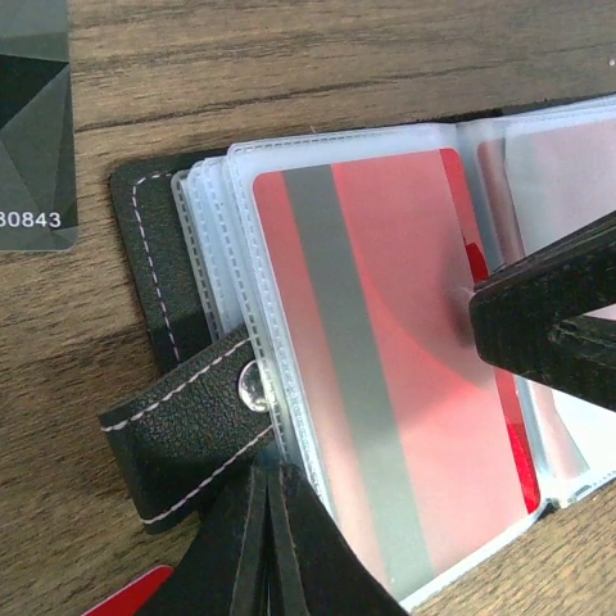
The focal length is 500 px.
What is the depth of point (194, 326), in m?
0.096
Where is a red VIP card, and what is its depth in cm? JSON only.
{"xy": [368, 250], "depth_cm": 10.0}
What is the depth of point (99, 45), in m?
0.096
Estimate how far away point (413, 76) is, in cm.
12.4
